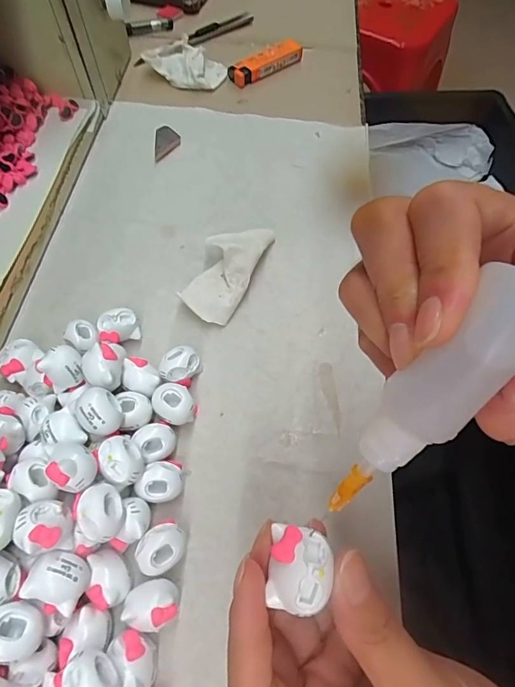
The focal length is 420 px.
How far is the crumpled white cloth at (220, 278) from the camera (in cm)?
29.1
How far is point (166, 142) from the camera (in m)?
0.36
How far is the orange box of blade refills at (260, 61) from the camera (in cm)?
41.8
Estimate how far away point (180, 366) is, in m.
0.25
